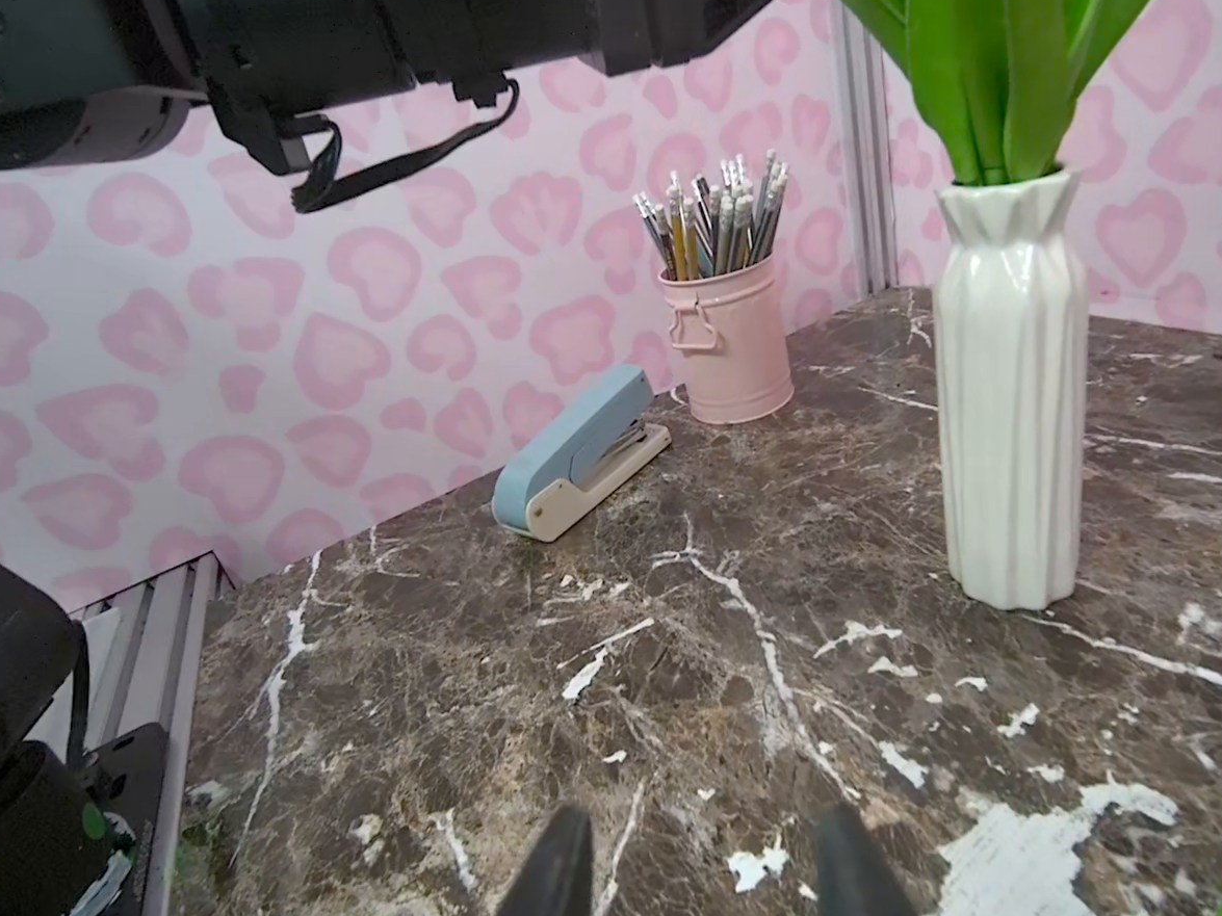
Prompt: If a scanner read the photo column by column starting from the right, which would it reach first: the blue stapler at x=577, y=455 or the white ribbed vase at x=1009, y=424?
Response: the white ribbed vase

Prompt: If a second camera were placed far out along the first camera's view direction, facing back at it, which object would it see as more distant, the blue stapler at x=577, y=455 or the white ribbed vase at x=1009, y=424?
Response: the white ribbed vase

Prompt: Would the white ribbed vase at x=1009, y=424 have to move leftward in the picture to reach its centre?
Response: yes

